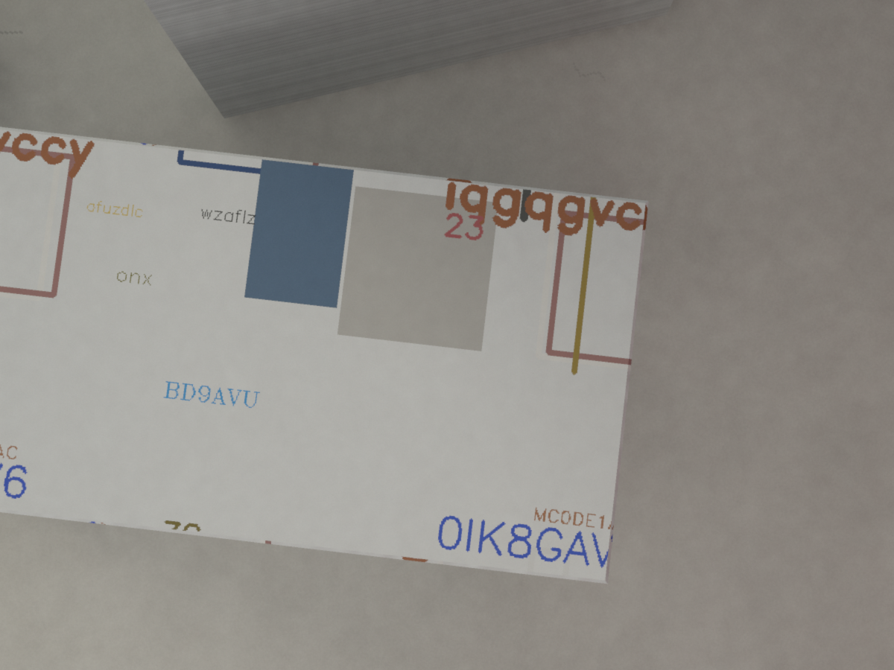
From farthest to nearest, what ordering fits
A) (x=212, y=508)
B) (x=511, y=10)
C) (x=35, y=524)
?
(x=35, y=524) → (x=511, y=10) → (x=212, y=508)

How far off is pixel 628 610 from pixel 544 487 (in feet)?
0.341

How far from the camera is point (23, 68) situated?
1.529 ft

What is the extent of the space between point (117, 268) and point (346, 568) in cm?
13.1

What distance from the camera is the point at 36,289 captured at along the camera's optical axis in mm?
368

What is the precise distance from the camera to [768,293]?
0.459 m

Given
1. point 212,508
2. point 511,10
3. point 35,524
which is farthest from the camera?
point 35,524

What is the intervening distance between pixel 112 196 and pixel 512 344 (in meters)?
0.106

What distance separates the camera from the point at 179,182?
37.0cm

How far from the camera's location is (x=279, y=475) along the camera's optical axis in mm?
364

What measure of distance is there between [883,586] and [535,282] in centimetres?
16.4

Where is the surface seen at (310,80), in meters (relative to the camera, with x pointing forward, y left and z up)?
(0.441, 0.040, 0.075)

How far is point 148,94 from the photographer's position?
465mm

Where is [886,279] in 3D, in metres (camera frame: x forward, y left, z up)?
(0.459, -0.135, 0.017)

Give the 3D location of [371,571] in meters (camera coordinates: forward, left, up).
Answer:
(0.453, 0.023, -0.072)

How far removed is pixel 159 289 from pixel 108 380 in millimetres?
26

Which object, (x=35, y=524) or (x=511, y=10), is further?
(x=35, y=524)

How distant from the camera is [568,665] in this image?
0.450 metres

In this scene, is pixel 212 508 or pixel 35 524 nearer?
pixel 212 508

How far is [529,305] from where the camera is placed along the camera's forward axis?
0.367 meters

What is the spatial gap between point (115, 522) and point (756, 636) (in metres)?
0.199

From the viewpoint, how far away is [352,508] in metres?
0.363

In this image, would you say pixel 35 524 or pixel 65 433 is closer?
pixel 65 433
